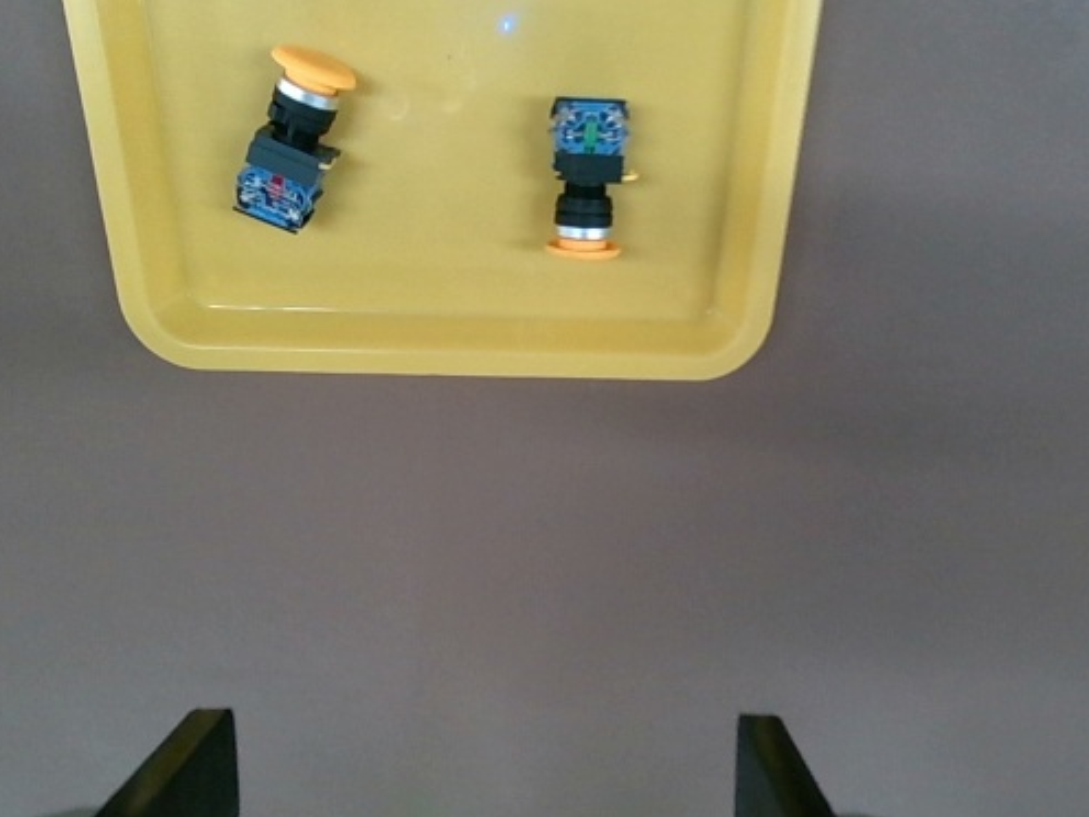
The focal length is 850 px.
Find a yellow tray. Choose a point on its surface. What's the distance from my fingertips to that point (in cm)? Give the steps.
Where the fingertips would meet: pixel (496, 732), depth ~ 16.4 cm
Yellow tray: pixel (475, 7), depth ~ 40.1 cm
Ahead = object depth - fingertip depth = 40.1 - 16.4 = 23.7 cm
Right of the fingertips ~ -2.6 cm
Down from the fingertips ~ -25.7 cm
Total distance = sqrt(ahead**2 + right**2 + down**2) = sqrt(23.7**2 + (-2.6)**2 + (-25.7)**2) = 35.1 cm
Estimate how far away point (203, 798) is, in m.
0.134
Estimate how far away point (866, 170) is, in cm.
44.0
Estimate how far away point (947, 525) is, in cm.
53.7
